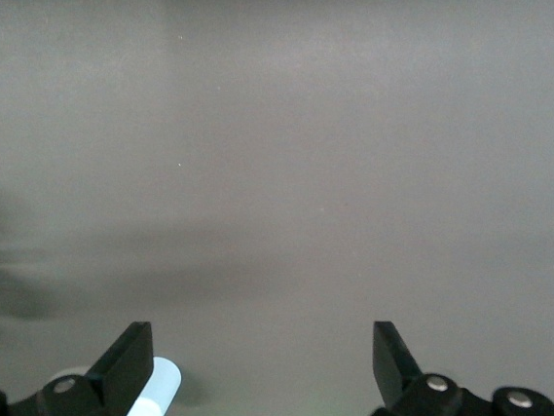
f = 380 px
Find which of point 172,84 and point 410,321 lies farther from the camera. Point 410,321.
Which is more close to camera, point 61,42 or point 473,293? Point 61,42.
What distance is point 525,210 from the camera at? 572 mm.
